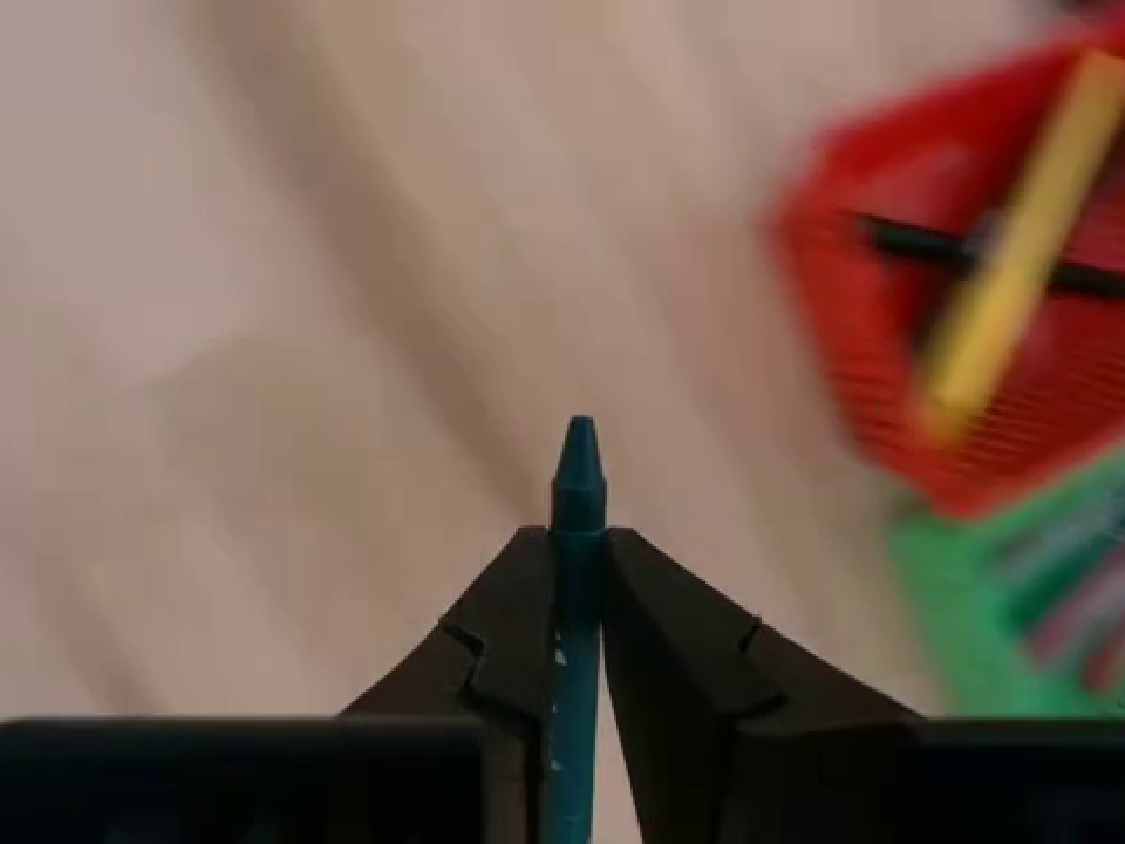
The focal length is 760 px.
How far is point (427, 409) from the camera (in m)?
0.24
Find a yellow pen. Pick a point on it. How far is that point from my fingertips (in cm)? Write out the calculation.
Where the fingertips would meet: at (585, 557), depth ≈ 10.9 cm
Yellow pen: at (978, 331), depth ≈ 24.2 cm
Ahead = object depth - fingertip depth = 24.2 - 10.9 = 13.3 cm
Right of the fingertips ≈ 14.0 cm
Down from the fingertips ≈ -4.9 cm
Total distance = √(ahead² + right² + down²) = √(13.3² + 14.0² + (-4.9)²) = 19.9 cm
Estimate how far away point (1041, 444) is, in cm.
23.0
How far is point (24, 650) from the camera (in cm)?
22.4
